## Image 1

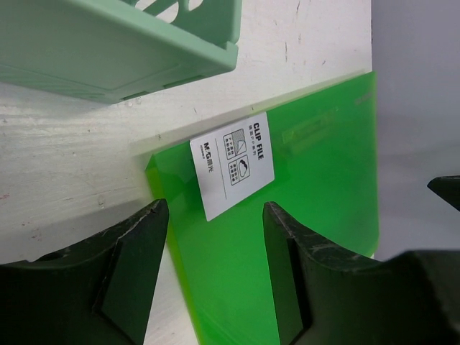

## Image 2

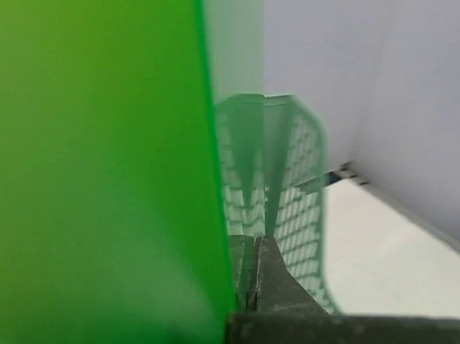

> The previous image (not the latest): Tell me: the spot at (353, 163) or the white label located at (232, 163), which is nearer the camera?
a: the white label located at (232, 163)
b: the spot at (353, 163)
a: the white label located at (232, 163)
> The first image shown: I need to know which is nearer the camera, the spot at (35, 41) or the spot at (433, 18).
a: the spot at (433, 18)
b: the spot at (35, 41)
b: the spot at (35, 41)
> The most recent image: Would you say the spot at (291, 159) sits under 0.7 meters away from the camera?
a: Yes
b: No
a: Yes
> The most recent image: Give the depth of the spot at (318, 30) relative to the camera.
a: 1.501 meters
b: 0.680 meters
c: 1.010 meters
b: 0.680 meters
